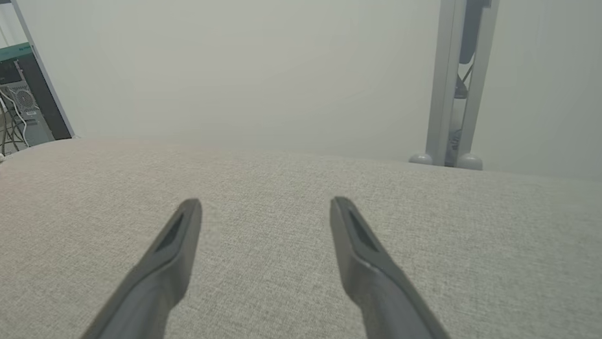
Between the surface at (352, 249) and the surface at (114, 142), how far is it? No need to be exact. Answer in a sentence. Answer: Going straight from the surface at (114, 142) to the surface at (352, 249) covers 469 millimeters.
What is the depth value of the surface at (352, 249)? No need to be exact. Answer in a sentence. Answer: Seen from the camera, the surface at (352, 249) lies at a depth of 87 millimeters.
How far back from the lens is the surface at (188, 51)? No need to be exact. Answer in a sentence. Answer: The z-distance from the camera to the surface at (188, 51) is 623 millimeters.
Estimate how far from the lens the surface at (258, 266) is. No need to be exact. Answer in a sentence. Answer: The camera sees the surface at (258, 266) at a depth of 201 millimeters.
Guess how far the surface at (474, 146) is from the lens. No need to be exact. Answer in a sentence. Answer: Measured from the camera, the surface at (474, 146) is 569 millimeters away.
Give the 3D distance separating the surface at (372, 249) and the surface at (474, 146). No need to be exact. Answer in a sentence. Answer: A straight line from the surface at (372, 249) to the surface at (474, 146) would be 554 millimeters long.
